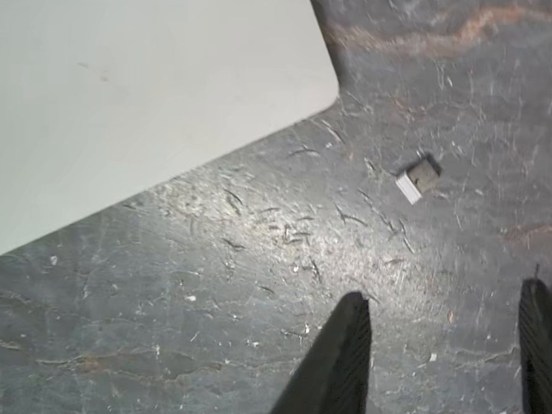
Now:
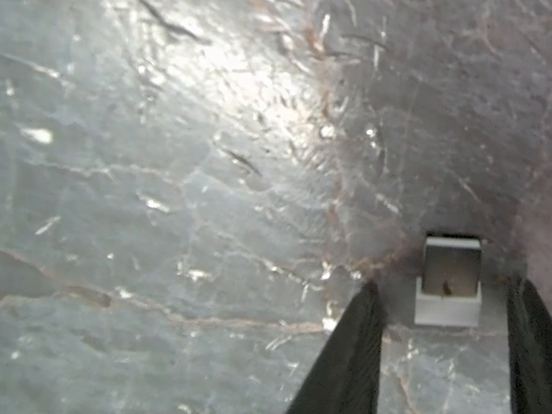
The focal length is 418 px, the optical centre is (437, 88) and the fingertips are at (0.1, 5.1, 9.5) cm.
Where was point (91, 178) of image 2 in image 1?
[211, 311]
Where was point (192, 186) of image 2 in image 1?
[249, 304]
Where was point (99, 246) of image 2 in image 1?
[215, 340]
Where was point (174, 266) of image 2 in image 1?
[246, 342]
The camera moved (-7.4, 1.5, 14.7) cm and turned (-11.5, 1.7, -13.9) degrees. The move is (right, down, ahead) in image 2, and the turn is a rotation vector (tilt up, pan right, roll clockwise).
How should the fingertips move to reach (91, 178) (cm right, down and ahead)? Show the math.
In image 1: (211, 311)
Lens distortion: small
Corrected for the turn = (211, 311) rotated by (11.5, -1.7, 13.9) degrees = (176, 159)
Parallax in x = 176 - 91 = 85 px
Pixels from centre = 176 - 437 = -261 px
Depth = (focal length * move right - pixels from centre * move ahead) / parallax = (418 * (-7.4) - (-261) * 14.7) / 85 = (-3093.2 - (-3836.7)) / 85 = 743.5 / 85 = 8.7 cm
Right of the camera = (x - centre x) * depth / focal length = (91 - 437) * 8.7 / 418 = -7.2 cm
Down from the camera = (y - centre y) * depth / focal length = (178 - 88) * 8.7 / 418 = 1.9 cm
From the fingertips = (right, down, depth) - fingertips = (-7.2, 1.9, 8.7) - (0.1, 5.1, 9.5) = (-7.3, -3.2, -0.8) cm
Between the fingers? no
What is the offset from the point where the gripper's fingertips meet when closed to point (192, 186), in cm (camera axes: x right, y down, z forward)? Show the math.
In image 1: (249, 304)
Lens distortion: small, but non-square pixels can throw off triangulation
Depth by eye ≈ 8.7 cm
Right of the camera = (x - centre x) * depth / focal length = (192 - 437) * 8.7 / 418 = -5.1 cm
Down from the camera = (y - centre y) * depth / focal length = (186 - 88) * 8.7 / 418 = 2.0 cm
From the fingertips = (right, down, depth) - fingertips = (-5.1, 2.0, 8.7) - (0.1, 5.1, 9.5) = (-5.2, -3.1, -0.8) cm
Between the fingers? no
